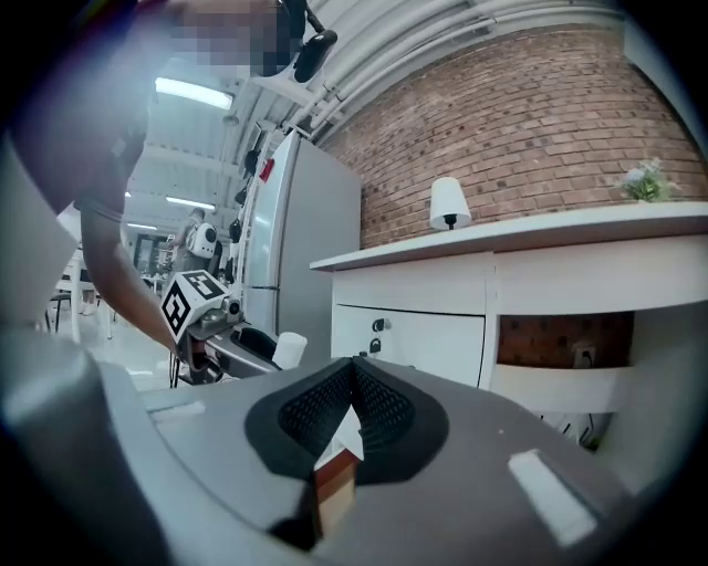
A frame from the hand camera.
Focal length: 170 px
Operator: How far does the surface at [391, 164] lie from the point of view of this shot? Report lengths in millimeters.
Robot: 965 mm
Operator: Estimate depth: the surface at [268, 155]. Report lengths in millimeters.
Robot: 1164 mm
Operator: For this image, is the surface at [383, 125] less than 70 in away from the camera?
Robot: yes
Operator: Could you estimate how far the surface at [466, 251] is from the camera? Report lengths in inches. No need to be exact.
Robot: 7 in
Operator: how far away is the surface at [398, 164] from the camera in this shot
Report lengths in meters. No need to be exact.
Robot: 0.92 m
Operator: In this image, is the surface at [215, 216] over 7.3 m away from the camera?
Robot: no
